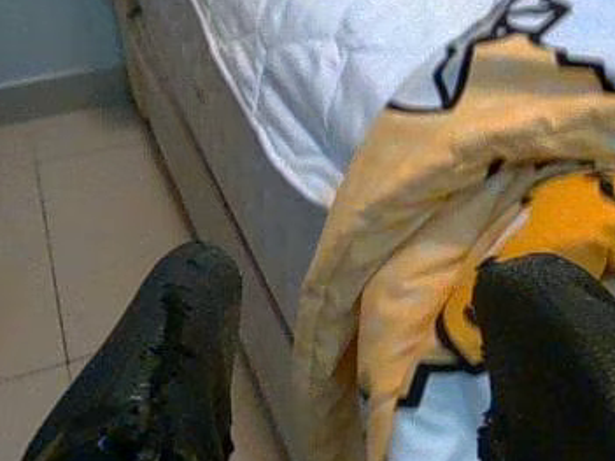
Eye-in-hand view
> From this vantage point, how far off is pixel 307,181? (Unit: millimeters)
548 mm
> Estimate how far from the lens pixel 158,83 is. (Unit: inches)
48 in
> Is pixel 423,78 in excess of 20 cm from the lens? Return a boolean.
True
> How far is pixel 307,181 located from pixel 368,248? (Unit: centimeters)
18 cm
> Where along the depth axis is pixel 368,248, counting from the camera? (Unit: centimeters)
38 cm
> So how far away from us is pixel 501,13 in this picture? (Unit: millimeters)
356 mm
